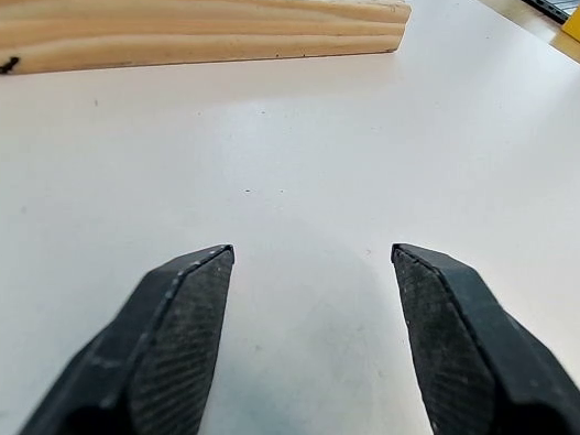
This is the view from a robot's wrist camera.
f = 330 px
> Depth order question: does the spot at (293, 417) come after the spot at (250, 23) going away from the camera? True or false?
false
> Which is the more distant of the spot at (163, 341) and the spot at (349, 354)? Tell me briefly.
Farther: the spot at (349, 354)
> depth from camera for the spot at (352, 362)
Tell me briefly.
10.2 centimetres or so.
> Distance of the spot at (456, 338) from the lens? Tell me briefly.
That's 5.9 centimetres.
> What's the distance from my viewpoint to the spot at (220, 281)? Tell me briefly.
Maybe 8.8 centimetres.
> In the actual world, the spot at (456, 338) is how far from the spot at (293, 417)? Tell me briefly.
It's about 5.3 centimetres.
